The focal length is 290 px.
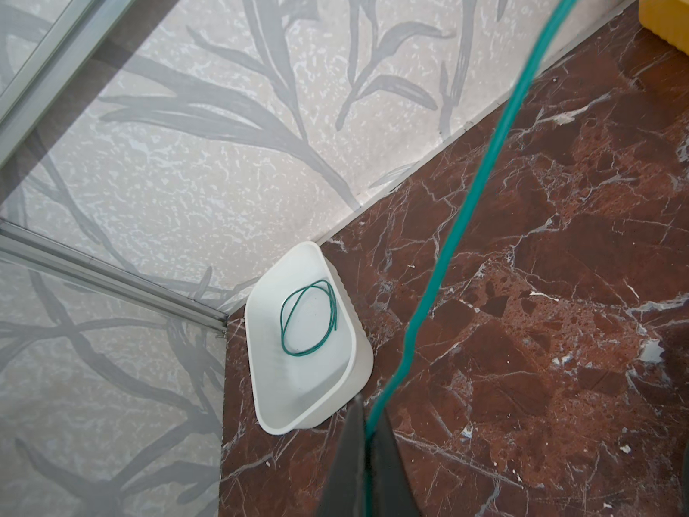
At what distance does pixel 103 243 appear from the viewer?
0.512 metres

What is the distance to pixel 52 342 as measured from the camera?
450 mm

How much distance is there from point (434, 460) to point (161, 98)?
1.697ft

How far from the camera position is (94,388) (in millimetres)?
456

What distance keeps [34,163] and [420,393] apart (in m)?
0.561

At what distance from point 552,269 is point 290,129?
399 millimetres

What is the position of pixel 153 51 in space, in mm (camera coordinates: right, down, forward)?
(-224, -229, 365)

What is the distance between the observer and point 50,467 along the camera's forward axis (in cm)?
38.1

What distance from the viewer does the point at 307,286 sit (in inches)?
20.36

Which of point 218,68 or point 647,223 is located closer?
point 647,223

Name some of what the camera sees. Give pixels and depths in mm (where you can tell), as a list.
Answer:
- cable [472,192]
- white bin [360,358]: 340 mm

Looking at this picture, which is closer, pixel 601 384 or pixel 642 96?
pixel 601 384

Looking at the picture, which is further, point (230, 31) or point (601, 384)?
point (230, 31)

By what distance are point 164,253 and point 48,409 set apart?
24.4 centimetres

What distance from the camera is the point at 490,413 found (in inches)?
10.96

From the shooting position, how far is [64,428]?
0.410 metres

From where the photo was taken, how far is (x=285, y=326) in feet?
1.669

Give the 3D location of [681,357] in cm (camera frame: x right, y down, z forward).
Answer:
(27.6, 7.6, 21.3)
